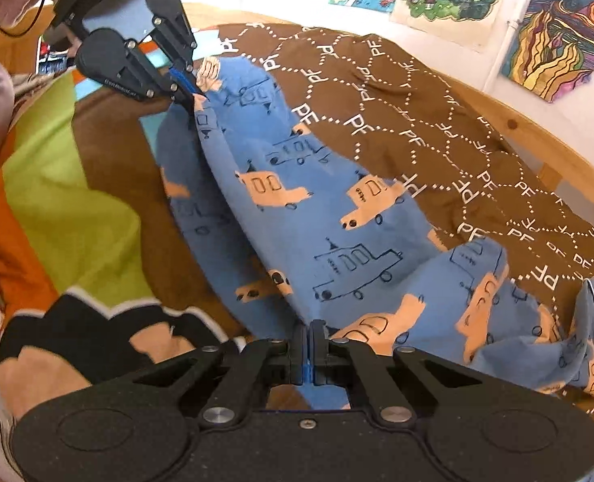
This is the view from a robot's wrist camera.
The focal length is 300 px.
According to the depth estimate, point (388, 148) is 356 millimeters from the camera.
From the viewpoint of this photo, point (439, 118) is 415 millimeters away.
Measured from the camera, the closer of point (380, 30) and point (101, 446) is point (101, 446).
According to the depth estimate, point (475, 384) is 59 millimeters from the camera.
